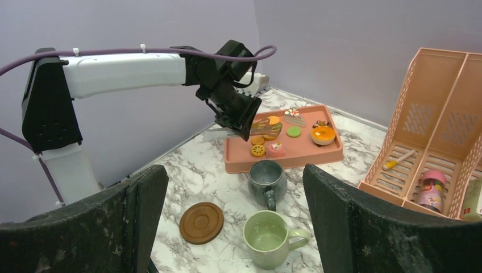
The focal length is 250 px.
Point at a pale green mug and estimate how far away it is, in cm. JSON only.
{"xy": [266, 234], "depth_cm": 52.5}
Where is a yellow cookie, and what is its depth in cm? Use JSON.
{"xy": [258, 151], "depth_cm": 72.4}
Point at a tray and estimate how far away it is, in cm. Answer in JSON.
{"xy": [305, 153], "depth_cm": 70.0}
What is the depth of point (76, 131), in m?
0.367
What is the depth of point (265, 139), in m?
0.763
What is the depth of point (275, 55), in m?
0.944
